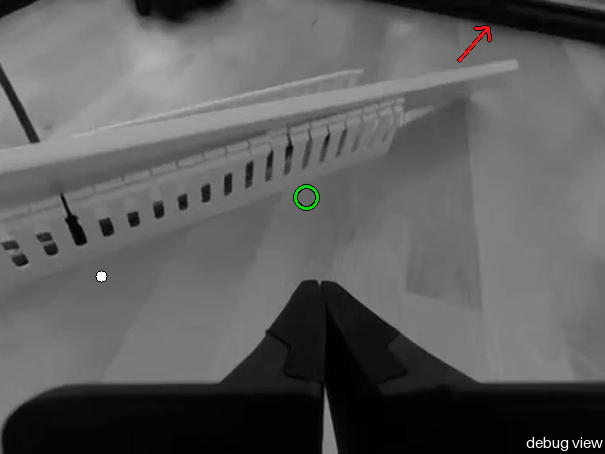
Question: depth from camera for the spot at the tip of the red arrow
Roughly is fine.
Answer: 55 cm

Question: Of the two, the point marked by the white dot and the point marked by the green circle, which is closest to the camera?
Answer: The point marked by the white dot

